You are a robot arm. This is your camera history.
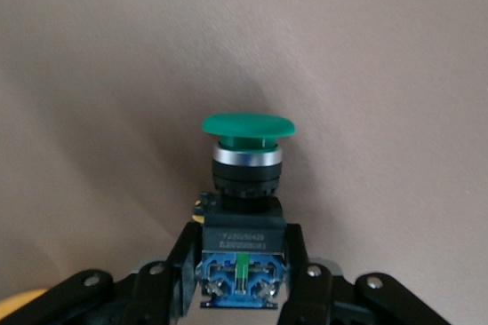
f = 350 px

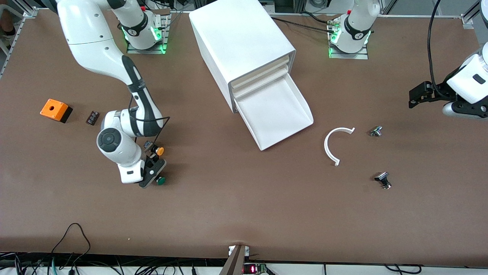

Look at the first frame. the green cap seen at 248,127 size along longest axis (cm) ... 3.6
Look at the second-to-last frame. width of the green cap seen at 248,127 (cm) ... 1.6
